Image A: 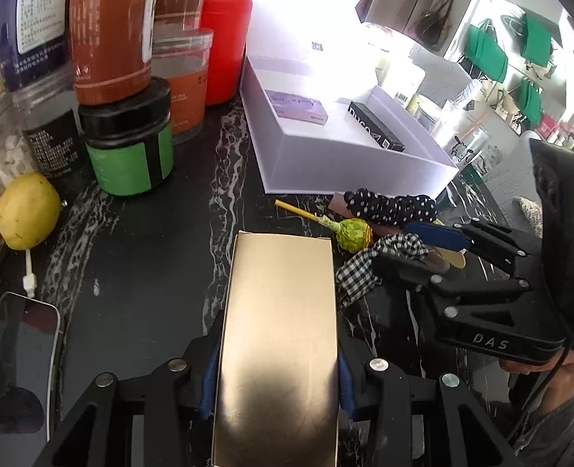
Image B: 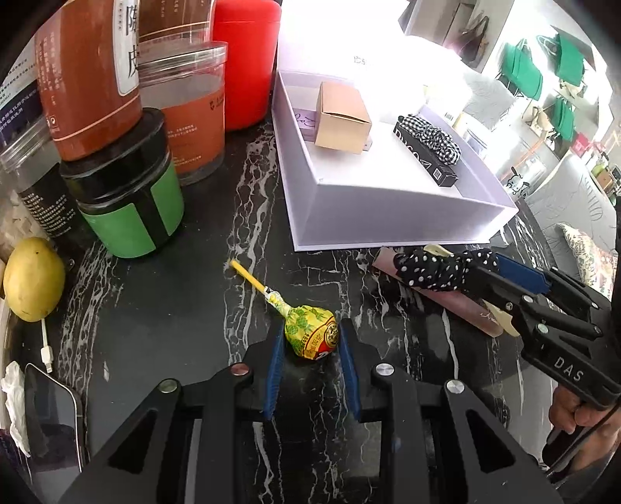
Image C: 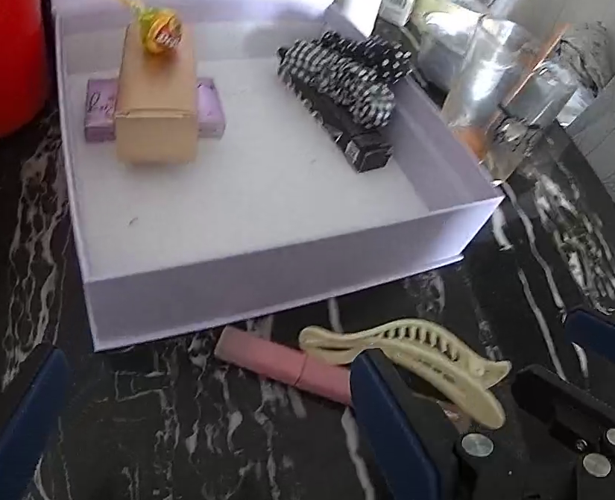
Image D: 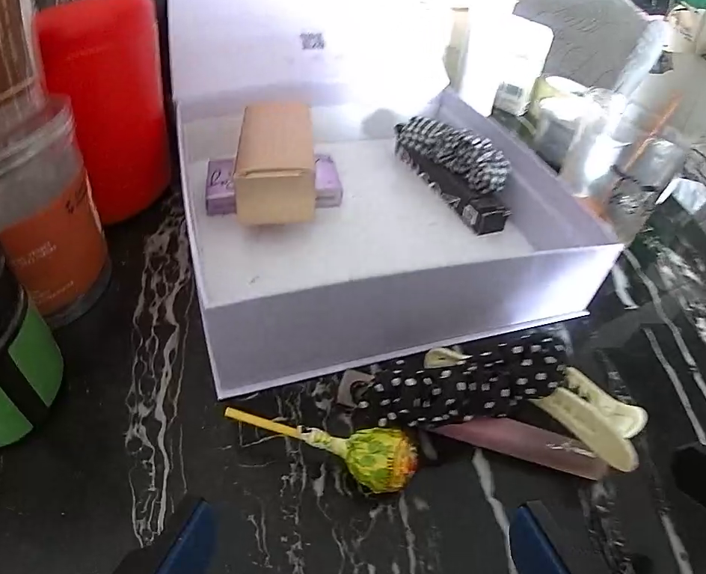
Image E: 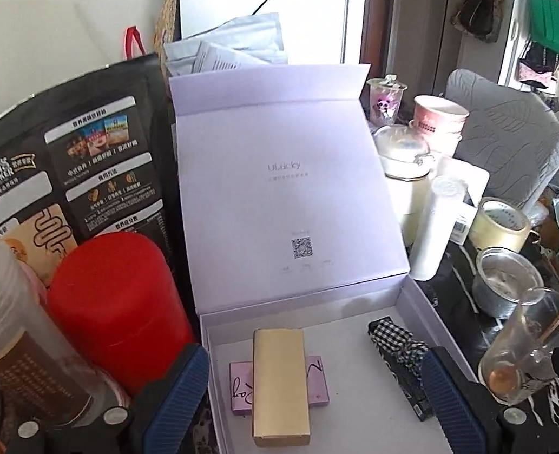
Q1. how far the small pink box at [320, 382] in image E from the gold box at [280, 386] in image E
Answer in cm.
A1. 5.7

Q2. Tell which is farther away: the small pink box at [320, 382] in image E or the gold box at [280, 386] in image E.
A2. small pink box

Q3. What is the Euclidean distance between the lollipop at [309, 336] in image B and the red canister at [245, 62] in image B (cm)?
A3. 22.8

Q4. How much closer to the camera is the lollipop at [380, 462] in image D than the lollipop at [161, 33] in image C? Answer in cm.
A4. 6.2

